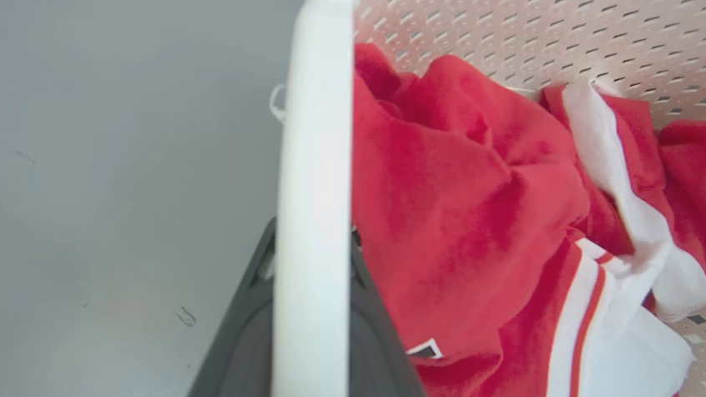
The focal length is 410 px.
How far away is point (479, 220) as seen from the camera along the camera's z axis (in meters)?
0.147

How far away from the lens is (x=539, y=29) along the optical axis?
21.1cm

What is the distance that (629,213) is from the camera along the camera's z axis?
0.214 m

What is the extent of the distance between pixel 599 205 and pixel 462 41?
0.343 ft

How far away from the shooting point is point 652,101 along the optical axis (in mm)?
243

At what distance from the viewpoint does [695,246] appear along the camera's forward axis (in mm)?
228

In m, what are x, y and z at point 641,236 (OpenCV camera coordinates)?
(0.137, 0.019, 0.213)

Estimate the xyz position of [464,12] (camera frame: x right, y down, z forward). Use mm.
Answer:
(50, -85, 196)

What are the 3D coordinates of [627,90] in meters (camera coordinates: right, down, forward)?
(0.146, -0.058, 0.240)

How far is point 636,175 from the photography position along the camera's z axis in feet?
0.733

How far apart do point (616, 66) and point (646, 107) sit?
2.8 cm

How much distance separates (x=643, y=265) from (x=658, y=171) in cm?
5.4

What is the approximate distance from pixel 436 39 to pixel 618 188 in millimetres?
114

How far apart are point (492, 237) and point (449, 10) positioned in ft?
0.359

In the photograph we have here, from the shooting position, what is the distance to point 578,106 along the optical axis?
0.230 metres

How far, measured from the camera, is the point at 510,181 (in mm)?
149

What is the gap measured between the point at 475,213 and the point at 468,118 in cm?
3.7

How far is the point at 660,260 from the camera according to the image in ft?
0.681
